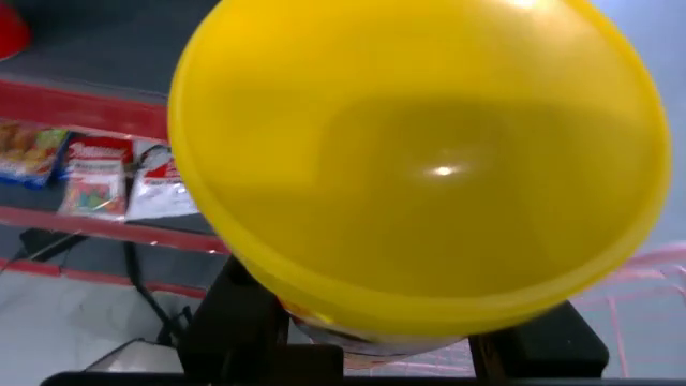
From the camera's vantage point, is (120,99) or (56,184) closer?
(120,99)

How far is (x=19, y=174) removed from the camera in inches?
26.74

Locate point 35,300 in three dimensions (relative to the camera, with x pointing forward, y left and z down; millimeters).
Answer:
(1056, 913, 323)

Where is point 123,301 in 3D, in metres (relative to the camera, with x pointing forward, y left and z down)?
(1.058, 0.652, 0.328)

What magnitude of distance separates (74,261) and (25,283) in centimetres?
19.1

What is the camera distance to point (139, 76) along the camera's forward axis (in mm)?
324

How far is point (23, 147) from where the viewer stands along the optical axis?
0.70 m

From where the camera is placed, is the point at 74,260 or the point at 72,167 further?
the point at 74,260

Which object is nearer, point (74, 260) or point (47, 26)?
point (47, 26)

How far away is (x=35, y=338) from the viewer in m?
1.02

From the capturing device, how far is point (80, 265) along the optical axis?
1.03 meters

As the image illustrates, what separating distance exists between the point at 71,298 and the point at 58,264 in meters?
0.11

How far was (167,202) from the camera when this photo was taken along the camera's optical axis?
0.69 metres

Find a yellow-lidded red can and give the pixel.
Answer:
(430,161)

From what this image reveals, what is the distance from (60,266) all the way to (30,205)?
0.46 metres

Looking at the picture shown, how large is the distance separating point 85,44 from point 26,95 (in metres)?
0.07

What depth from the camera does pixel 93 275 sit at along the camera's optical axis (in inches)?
40.68

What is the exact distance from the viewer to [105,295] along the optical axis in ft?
3.49
